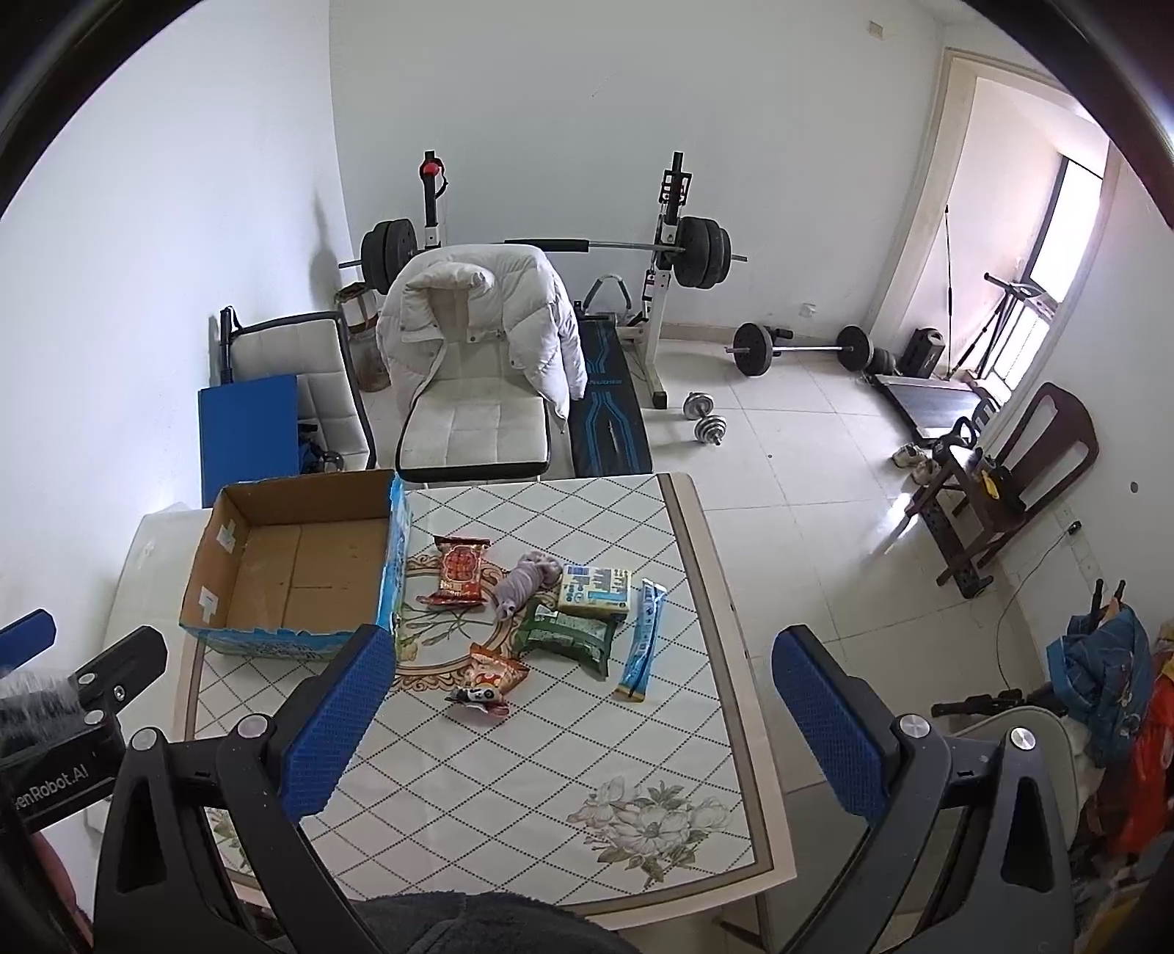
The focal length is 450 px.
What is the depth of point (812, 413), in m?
2.050
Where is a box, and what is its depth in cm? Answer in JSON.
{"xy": [299, 561], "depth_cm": 59.5}
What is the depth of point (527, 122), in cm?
138.2
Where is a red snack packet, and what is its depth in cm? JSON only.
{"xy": [462, 555], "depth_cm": 61.2}
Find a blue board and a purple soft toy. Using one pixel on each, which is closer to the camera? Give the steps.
Blue board: pixel (250, 419), depth ≈ 88.6 cm
Purple soft toy: pixel (536, 571), depth ≈ 59.1 cm
Depths: 59.1 < 88.6
Closer: purple soft toy
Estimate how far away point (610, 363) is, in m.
1.828
